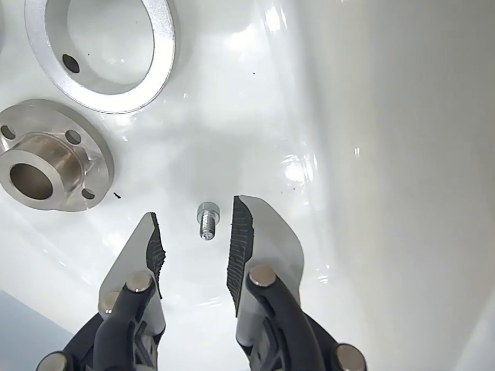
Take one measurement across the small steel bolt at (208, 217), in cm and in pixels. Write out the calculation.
True span ≈ 2.1 cm
Edges: (208, 201), (208, 240)
Span in pixels = 240 - 201 = 39 px
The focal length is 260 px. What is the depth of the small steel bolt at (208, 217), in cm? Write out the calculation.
Depth = focal length · true span / span in pixels = 260 · 2.1 / 39 = 14.0 cm
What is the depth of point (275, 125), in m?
0.114
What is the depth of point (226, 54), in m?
0.097
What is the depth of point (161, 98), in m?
0.108
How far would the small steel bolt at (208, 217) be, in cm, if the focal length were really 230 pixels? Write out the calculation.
Depth = focal length · true span / span in pixels = 230 · 2.1 / 39 = 12.4 cm
